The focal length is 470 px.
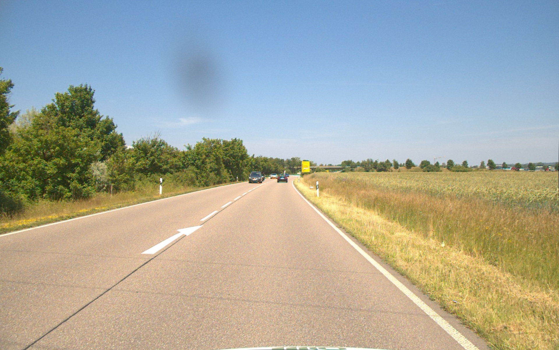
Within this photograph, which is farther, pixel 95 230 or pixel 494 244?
pixel 95 230

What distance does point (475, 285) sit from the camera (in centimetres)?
639

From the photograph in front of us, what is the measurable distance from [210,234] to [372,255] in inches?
172

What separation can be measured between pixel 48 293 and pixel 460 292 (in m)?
5.17

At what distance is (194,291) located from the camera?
611 centimetres

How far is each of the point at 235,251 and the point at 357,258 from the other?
2.40m

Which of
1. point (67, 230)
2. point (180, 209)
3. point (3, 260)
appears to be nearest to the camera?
point (3, 260)

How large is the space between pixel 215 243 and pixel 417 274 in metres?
4.67

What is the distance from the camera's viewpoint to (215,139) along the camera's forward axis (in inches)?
2535

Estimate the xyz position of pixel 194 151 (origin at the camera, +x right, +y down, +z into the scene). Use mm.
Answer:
(-10045, -2197, 52357)

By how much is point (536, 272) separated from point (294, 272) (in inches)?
155

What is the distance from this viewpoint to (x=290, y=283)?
6585 millimetres

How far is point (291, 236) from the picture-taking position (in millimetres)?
11419

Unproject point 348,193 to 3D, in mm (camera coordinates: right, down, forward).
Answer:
(4338, 1390, 31782)

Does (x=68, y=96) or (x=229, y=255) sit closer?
(x=229, y=255)

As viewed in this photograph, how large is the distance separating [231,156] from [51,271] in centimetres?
7226

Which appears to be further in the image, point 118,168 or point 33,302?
point 118,168

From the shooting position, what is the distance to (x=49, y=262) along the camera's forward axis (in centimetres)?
783

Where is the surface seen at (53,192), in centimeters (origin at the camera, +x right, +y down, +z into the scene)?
(-1142, 97, 2327)

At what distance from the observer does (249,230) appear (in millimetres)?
12582

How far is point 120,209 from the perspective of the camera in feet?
61.3

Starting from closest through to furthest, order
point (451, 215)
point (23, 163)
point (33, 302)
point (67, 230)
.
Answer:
point (33, 302) → point (67, 230) → point (451, 215) → point (23, 163)

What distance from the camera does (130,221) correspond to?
14.3 meters
